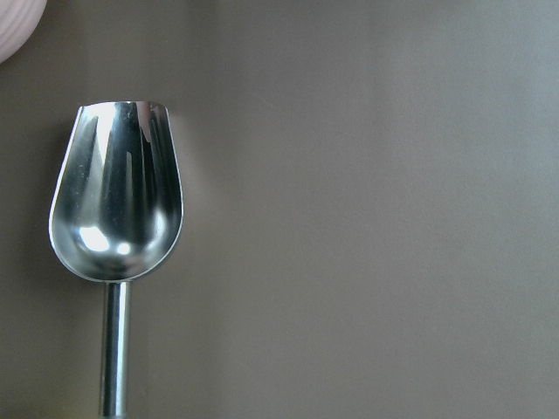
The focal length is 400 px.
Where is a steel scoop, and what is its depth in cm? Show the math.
Location: (119, 204)
Opposite edges: (50, 241), (155, 267)
Span in pixels = √((155 - 50)² + (267 - 241)²) = 108 px
Physical span ≈ 7.7 cm
Depth = focal length × physical span / span in pixels = 400 × 7.7 / 108 = 28.5 cm
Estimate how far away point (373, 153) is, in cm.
33.6
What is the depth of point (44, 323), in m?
0.330
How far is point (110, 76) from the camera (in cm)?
33.4
